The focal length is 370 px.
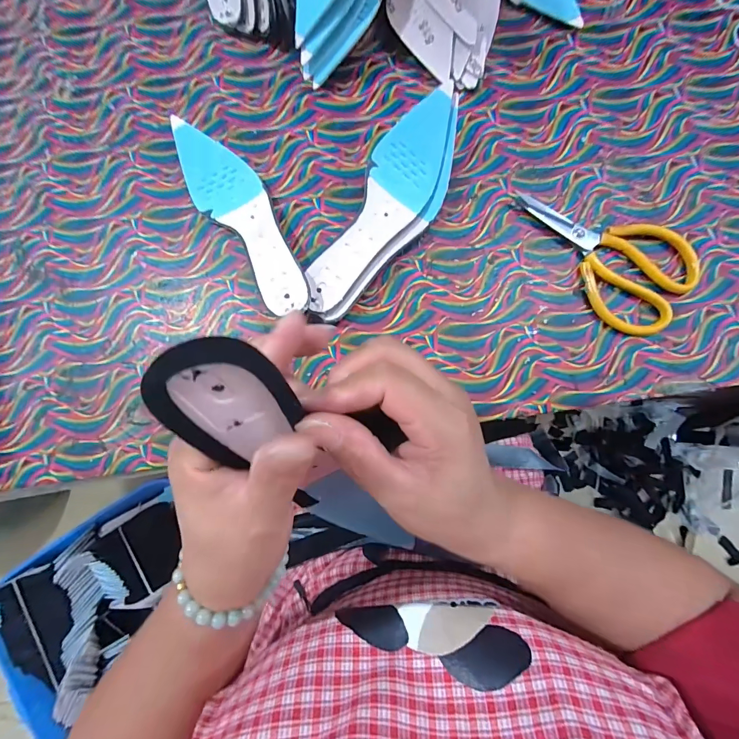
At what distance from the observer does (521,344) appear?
37.1 centimetres

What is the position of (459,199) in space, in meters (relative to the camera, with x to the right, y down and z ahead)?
(0.097, -0.182, 0.393)

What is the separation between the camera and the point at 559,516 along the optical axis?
0.229 meters

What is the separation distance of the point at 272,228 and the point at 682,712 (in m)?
0.448

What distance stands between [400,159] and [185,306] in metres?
0.268

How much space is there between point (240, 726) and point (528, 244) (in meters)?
0.436

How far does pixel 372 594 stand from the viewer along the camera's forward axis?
319mm

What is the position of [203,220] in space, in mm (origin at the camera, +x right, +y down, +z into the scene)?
(-179, -161, 396)

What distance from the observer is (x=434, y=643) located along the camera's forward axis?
0.699 ft

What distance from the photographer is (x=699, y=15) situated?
40.4cm

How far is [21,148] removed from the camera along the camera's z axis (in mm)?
419

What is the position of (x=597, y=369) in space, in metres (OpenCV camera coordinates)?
(0.224, 0.000, 0.362)

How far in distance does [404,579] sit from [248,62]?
1.893 ft

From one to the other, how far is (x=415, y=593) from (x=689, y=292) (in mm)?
394

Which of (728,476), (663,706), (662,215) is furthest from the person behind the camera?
(728,476)

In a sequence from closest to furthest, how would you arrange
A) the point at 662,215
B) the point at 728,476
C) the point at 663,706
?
the point at 663,706 < the point at 662,215 < the point at 728,476

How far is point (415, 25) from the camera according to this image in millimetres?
392

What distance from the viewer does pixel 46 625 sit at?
2.787 feet

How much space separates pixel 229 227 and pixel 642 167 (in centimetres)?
44.1

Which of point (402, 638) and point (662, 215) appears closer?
point (402, 638)

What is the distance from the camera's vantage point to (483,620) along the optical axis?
217 millimetres

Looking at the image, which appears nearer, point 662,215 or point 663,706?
point 663,706

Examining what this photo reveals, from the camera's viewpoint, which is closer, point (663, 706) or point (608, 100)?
point (663, 706)
